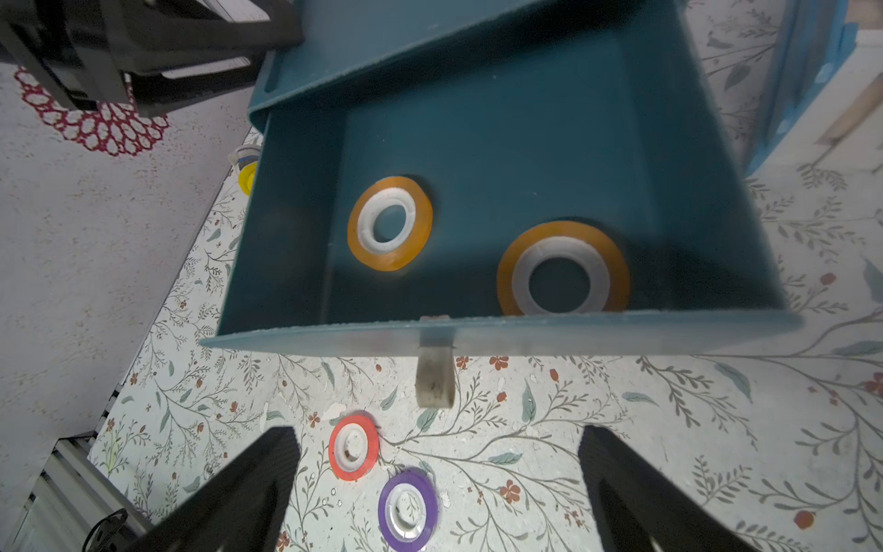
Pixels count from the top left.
left or right for the blue drawer box located at (541, 112)
=> Right
What forward distance along the approach axis separates the fingertips from the blue drawer box located at (541, 112), in cm?
=> 12.8 centimetres
What's the image-vertical offset of the blue drawer box located at (541, 112) from the gripper's line in the wrist camera, in cm?
=> Up 8.5 centimetres
